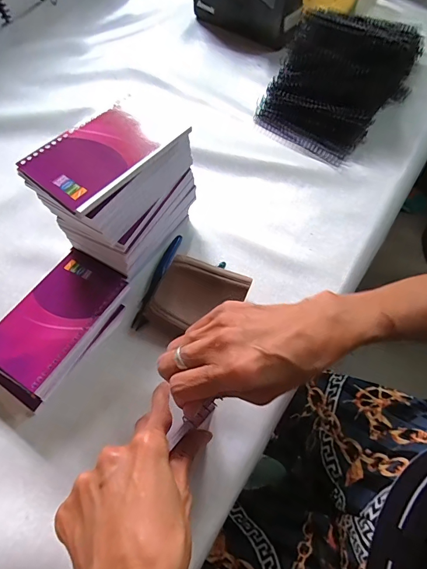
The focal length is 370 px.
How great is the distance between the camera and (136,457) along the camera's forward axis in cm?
22.0

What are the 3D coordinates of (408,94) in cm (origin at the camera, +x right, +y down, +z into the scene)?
(30.5, -29.9, 57.1)

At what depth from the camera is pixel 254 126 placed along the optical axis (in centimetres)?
54.6

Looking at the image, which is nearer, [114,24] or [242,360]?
[242,360]

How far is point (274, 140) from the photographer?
1.748 feet

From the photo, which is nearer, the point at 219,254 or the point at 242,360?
the point at 242,360

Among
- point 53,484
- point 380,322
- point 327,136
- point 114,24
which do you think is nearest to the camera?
point 380,322

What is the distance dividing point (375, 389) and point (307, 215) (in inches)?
10.52

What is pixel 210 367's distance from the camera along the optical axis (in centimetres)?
23.0

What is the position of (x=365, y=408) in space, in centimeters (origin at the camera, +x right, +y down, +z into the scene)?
(19.9, 16.1, 48.4)

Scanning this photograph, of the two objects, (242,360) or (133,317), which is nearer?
(242,360)

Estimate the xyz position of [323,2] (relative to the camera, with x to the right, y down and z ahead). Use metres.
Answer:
(0.191, -0.491, 0.630)

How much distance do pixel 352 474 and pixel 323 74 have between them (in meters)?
0.530

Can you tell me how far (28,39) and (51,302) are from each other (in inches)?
24.47

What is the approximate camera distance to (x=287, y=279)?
411mm

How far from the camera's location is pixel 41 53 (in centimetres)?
67.6

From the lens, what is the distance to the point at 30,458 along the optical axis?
32.7 centimetres

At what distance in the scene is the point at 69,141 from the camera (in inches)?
12.72

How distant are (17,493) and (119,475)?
0.162m

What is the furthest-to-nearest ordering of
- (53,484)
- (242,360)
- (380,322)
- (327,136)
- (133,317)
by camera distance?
(327,136) → (133,317) → (53,484) → (380,322) → (242,360)

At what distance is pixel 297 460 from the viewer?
1.682ft

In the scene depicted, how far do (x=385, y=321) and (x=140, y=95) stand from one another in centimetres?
51.9

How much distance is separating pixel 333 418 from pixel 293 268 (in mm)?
227
